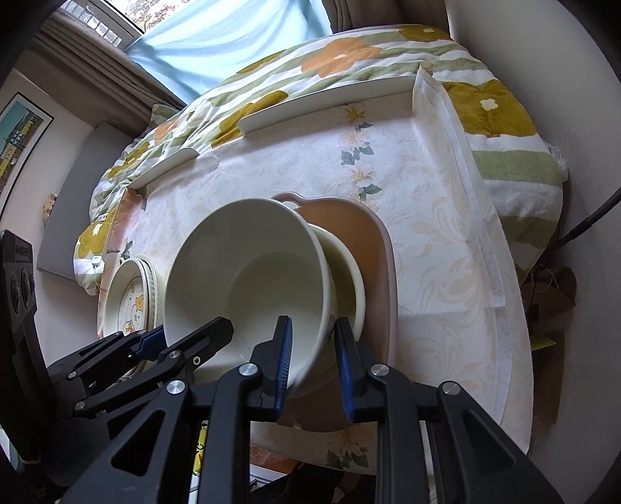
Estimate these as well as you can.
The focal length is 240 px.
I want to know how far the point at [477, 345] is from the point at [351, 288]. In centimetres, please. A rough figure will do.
11
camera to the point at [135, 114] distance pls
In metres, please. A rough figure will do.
1.04
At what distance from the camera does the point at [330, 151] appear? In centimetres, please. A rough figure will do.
25
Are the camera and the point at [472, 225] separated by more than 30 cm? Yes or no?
No.
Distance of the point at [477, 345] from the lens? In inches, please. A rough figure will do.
5
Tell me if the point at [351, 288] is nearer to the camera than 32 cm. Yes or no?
Yes.
